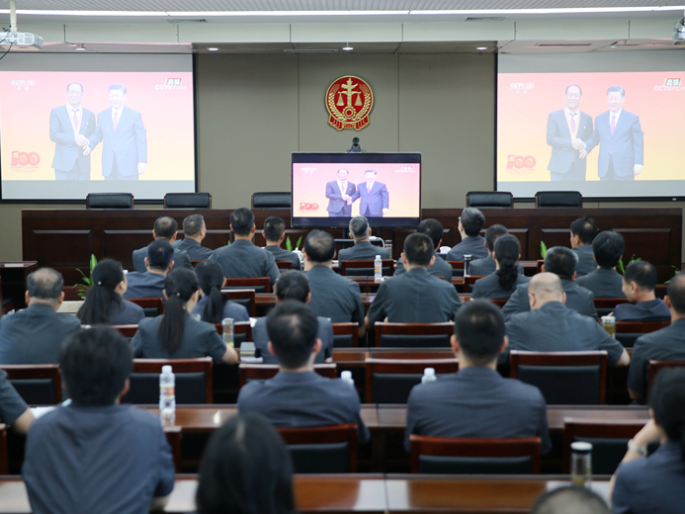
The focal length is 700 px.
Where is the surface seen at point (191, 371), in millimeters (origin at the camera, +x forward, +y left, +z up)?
(2947, 638, -481)

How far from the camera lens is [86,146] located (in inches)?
386

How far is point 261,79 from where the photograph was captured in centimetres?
1007

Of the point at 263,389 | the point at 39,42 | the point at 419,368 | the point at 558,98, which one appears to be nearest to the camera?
the point at 263,389

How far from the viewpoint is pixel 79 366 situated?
1833mm

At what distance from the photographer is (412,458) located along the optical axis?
214 centimetres

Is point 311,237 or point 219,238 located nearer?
point 311,237

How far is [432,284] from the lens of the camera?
412 centimetres

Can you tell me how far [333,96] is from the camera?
10.0 metres

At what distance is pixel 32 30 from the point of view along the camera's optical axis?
9165 millimetres

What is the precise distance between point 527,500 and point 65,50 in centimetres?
956

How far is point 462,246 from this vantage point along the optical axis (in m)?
6.40

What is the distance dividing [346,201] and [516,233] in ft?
6.90

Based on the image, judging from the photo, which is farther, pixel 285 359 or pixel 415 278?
pixel 415 278

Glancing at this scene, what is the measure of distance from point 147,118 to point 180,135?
0.51 meters

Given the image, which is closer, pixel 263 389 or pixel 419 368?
pixel 263 389

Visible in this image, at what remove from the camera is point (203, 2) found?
7863 mm

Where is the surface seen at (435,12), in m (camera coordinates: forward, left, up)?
(8.46, -1.13, 2.96)

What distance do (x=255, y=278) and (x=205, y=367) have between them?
87.7 inches

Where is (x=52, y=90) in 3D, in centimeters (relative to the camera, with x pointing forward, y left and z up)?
(972, 403, 232)

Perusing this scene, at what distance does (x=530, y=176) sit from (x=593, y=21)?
2.20 m

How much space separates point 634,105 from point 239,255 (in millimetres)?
6888

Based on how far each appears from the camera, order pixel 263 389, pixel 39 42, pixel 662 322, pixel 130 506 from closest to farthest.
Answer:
1. pixel 130 506
2. pixel 263 389
3. pixel 662 322
4. pixel 39 42
